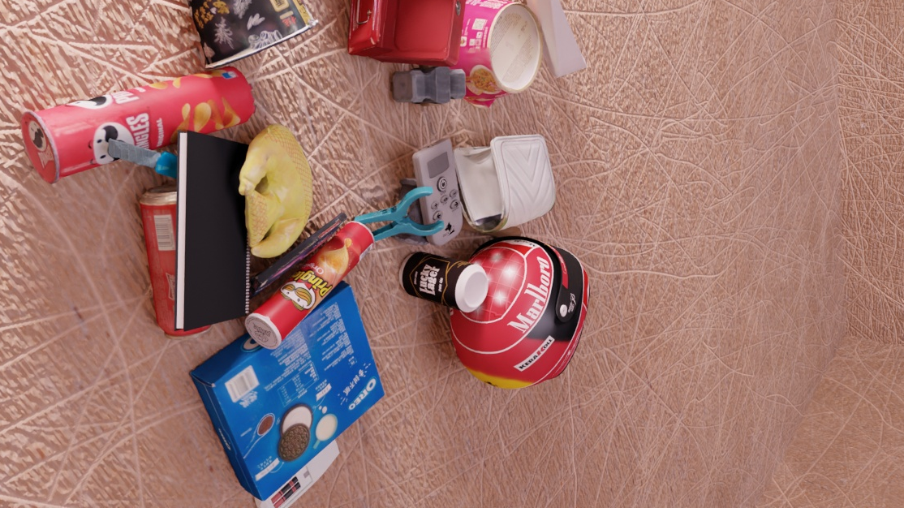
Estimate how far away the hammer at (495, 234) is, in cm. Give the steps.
Edge pixels: (399, 182), (521, 233)
Real size across the line of sight ≈ 21.3 cm
Size in pixels = √((521 - 399)² + (233 - 182)²) = 132 px
Focal length ≈ 740 px
Depth = focal length × real size / size in pixels = 740 × 21.3 / 132 = 119.4 cm
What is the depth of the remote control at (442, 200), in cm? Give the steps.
Edge pixels: (431, 145), (446, 243)
Real size across the line of sight ≈ 14.5 cm
Size in pixels = √((446 - 431)² + (243 - 145)²) = 99 px
Depth = focal length × real size / size in pixels = 740 × 14.5 / 99 = 108.4 cm
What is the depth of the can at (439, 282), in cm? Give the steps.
Edge pixels: (400, 268), (488, 292)
Real size across the line of sight ≈ 13.7 cm
Size in pixels = √((488 - 400)² + (292 - 268)²) = 91 px
Depth = focal length × real size / size in pixels = 740 × 13.7 / 91 = 111.4 cm
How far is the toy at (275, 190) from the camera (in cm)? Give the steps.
Edge pixels: (275, 123), (275, 257)
Real size across the line of sight ≈ 16.2 cm
Size in pixels = 257 - 123 = 134 px
Depth = focal length × real size / size in pixels = 740 × 16.2 / 134 = 89.5 cm
